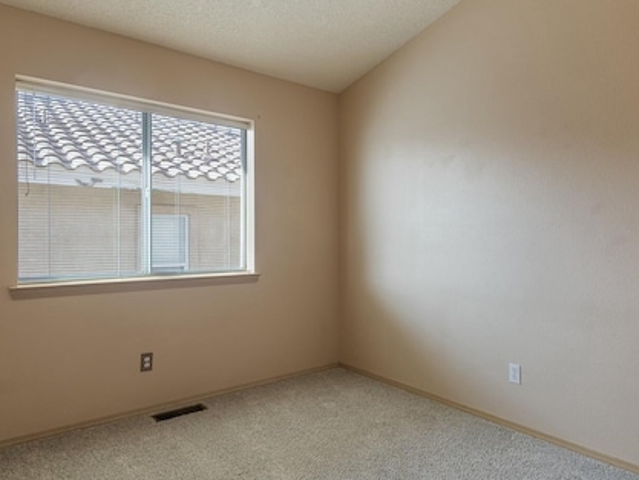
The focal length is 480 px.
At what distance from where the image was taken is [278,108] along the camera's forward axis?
366 cm

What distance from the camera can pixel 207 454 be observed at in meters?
2.49

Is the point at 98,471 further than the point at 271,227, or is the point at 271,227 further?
the point at 271,227

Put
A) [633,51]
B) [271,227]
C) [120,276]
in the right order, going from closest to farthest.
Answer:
1. [633,51]
2. [120,276]
3. [271,227]

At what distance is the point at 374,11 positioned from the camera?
2.98m

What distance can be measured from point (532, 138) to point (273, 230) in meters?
1.94

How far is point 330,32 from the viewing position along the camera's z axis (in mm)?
3152

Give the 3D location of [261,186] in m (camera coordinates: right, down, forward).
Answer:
(-0.43, -0.41, 3.59)

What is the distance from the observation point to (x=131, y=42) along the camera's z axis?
117 inches

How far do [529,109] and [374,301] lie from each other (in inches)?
70.9

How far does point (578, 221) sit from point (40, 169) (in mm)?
2956

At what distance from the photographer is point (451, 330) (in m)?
3.11

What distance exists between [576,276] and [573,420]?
30.1 inches

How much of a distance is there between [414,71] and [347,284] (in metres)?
1.76

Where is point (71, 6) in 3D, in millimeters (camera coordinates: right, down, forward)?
(-1348, -1272, 2627)

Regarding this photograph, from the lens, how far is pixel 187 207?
334 centimetres

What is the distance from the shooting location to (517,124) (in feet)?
8.82

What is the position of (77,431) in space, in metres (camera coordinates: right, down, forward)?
(-1.36, 1.08, 2.80)

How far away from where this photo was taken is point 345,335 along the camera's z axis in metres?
4.02

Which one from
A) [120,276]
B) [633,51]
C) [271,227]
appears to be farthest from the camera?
[271,227]

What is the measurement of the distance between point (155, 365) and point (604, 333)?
2.61 metres

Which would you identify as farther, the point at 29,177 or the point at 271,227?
the point at 271,227
